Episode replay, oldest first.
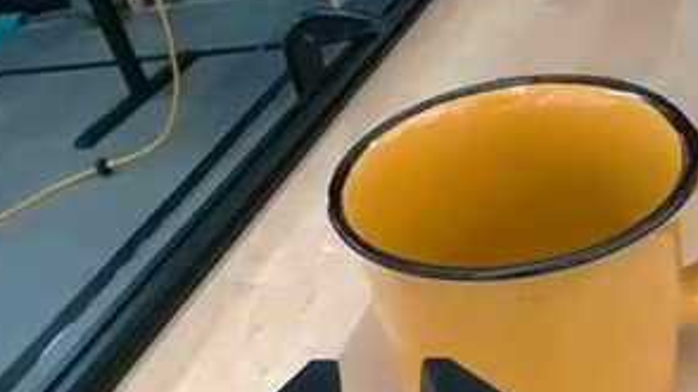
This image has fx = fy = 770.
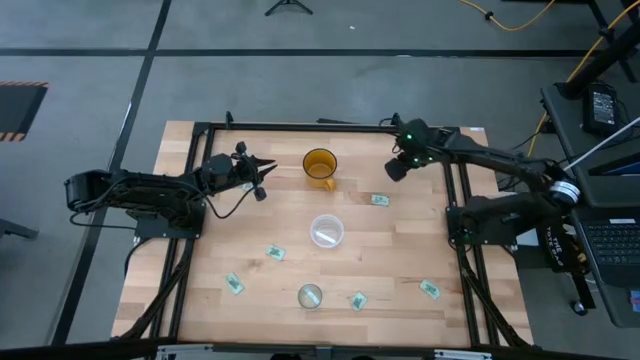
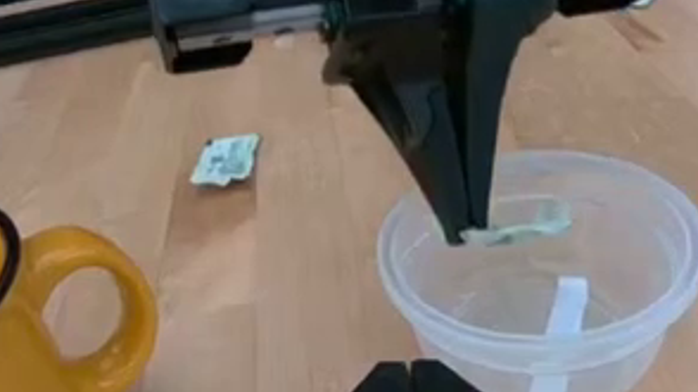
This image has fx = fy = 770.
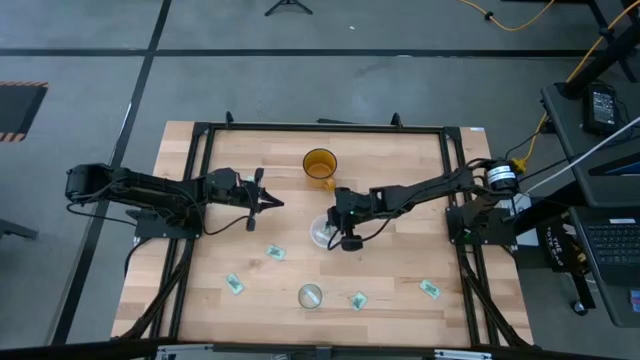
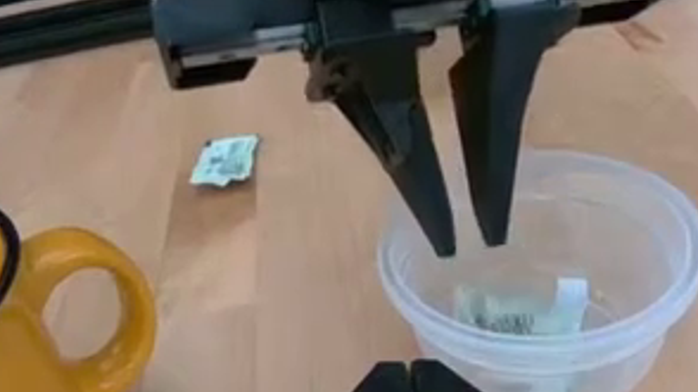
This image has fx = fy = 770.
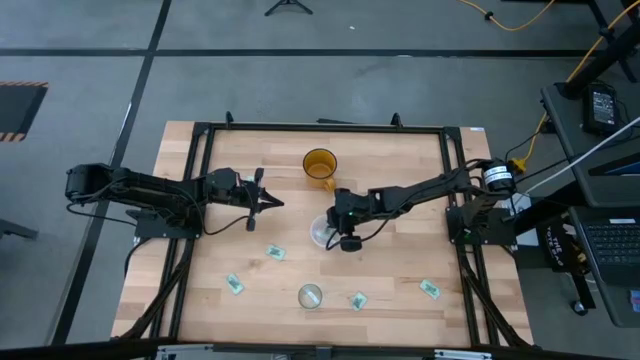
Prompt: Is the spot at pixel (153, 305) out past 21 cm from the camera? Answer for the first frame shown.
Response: yes

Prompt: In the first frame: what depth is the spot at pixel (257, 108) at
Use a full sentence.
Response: The camera is separated from the spot at pixel (257, 108) by 280.2 cm.

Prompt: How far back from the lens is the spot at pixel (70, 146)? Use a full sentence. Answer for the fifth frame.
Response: The estimated depth of the spot at pixel (70, 146) from the camera is 50.1 cm.

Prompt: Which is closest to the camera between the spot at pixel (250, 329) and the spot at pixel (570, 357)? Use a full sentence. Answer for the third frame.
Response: The nearer to the camera, of the spot at pixel (250, 329) and the spot at pixel (570, 357), is the spot at pixel (570, 357).

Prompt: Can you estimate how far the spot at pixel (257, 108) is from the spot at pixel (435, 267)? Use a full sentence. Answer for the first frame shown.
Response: As the crow flies, the spot at pixel (435, 267) to the spot at pixel (257, 108) is 263.6 cm.

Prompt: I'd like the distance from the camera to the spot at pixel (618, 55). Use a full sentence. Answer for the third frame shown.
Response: The depth at the spot at pixel (618, 55) is 48.7 cm.

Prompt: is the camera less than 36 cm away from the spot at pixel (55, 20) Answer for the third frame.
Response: no

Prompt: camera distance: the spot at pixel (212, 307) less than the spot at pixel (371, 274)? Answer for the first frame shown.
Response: no

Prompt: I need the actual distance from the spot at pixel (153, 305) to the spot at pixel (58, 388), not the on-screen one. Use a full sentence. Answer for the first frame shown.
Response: The spot at pixel (58, 388) lies at a distance from the spot at pixel (153, 305) of about 6.3 cm.

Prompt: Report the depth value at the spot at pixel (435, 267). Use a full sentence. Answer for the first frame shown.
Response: In camera coordinates, the spot at pixel (435, 267) has a depth of 21.2 cm.

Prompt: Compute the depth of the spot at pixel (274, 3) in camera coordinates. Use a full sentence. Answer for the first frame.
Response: Looking through the camera, the spot at pixel (274, 3) is about 369.6 cm away.

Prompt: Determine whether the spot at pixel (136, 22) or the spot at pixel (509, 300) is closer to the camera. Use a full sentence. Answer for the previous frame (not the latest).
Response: Comparing the spot at pixel (136, 22) with the spot at pixel (509, 300), the nearer to the camera is the spot at pixel (509, 300).

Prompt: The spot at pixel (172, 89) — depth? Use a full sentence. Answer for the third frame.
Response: The z-distance from the camera to the spot at pixel (172, 89) is 55.4 cm.

